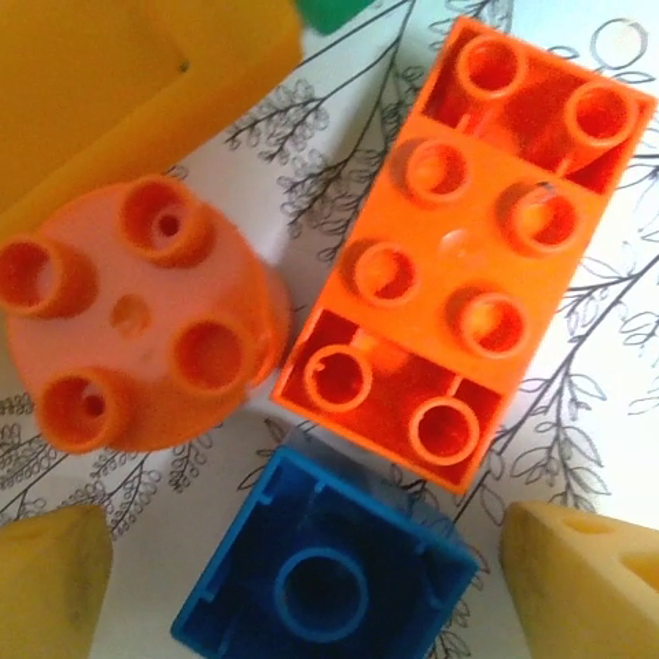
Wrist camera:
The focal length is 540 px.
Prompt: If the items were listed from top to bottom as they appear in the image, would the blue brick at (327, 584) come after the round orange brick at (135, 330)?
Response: yes

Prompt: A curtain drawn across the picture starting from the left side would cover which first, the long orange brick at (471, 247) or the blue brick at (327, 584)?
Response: the blue brick

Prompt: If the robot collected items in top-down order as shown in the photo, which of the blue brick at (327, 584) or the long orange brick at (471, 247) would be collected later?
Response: the blue brick

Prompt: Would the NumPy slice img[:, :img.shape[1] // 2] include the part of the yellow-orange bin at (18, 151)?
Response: yes

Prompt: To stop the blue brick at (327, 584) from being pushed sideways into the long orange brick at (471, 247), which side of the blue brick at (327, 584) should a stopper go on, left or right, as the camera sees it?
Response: right

